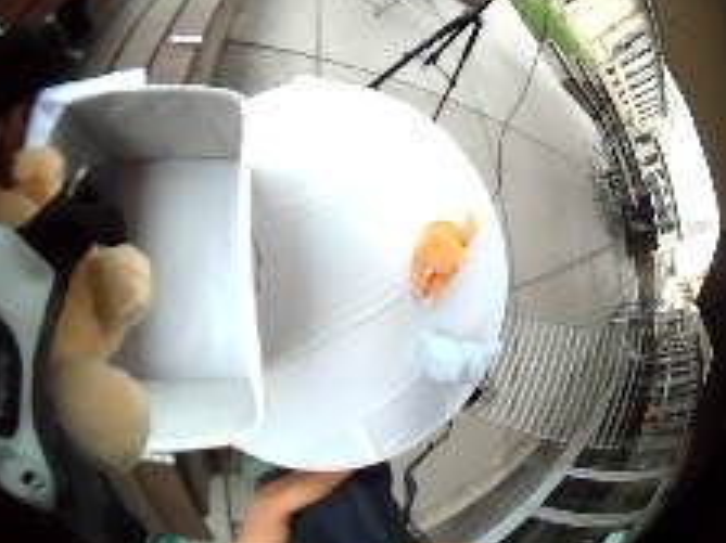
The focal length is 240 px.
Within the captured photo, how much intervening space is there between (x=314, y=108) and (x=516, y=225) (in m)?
2.117

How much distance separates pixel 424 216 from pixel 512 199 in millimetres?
1959

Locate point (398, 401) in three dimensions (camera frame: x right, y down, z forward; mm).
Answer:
(73, 257, 461)

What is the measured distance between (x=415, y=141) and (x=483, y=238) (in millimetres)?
292

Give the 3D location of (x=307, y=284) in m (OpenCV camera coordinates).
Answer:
(-0.089, 0.022, 0.395)

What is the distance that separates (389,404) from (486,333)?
0.303 m

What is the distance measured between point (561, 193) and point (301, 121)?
3210mm

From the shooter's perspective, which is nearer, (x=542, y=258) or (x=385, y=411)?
(x=385, y=411)

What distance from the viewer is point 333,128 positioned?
0.406 meters

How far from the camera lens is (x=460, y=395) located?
1.738ft

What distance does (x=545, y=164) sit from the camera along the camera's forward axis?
7.249 ft

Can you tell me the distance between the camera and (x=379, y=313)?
0.445 m

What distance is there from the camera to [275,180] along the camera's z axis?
372mm

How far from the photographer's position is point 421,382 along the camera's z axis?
1.588 ft

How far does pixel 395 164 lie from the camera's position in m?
0.460

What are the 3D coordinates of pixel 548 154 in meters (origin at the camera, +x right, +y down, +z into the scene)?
(2.207, -1.261, 2.257)

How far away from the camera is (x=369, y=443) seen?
0.433 meters

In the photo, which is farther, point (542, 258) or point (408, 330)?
point (542, 258)

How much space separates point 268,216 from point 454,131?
1848mm

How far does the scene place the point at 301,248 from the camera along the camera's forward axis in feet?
1.284
